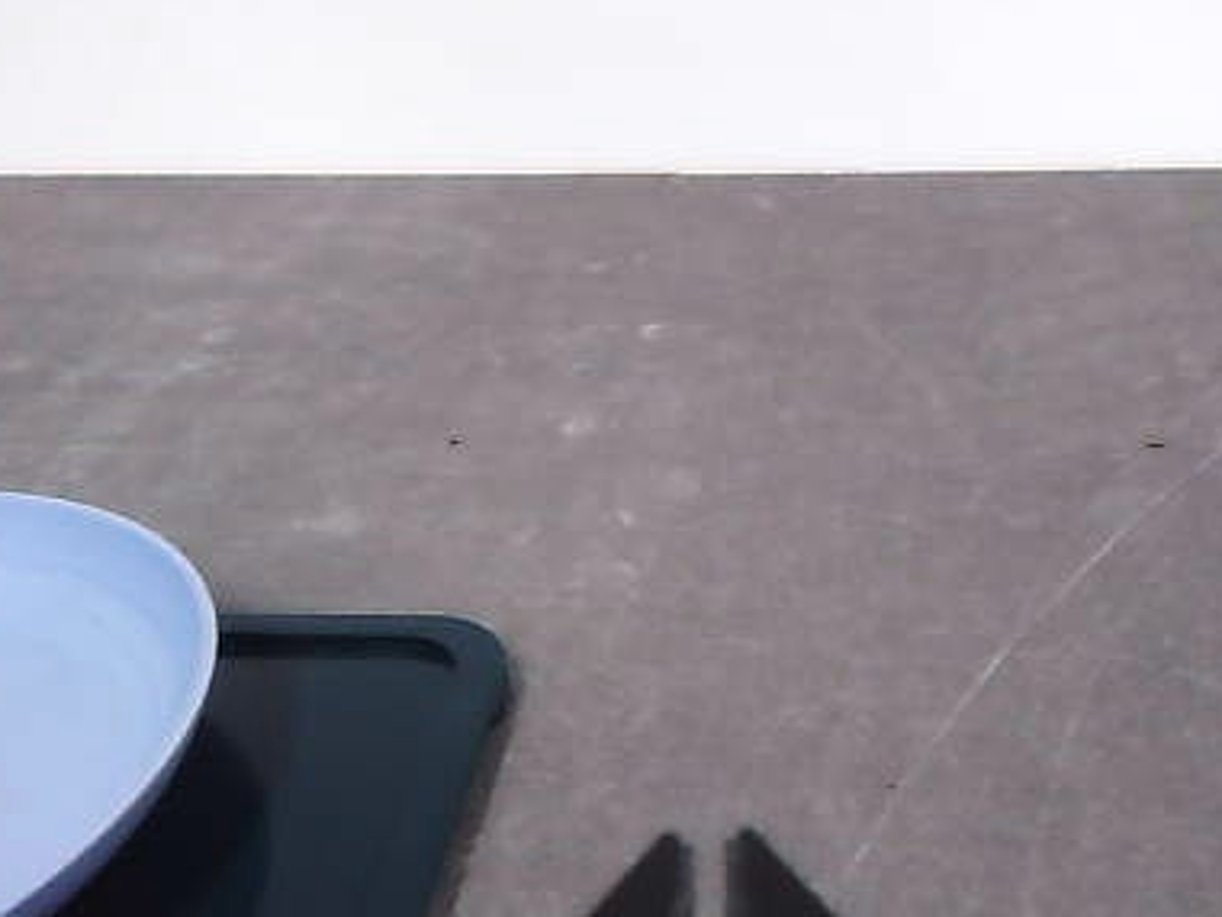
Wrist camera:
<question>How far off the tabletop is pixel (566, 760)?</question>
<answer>approximately 0.0 inches</answer>
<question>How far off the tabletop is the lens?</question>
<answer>approximately 8.6 inches</answer>
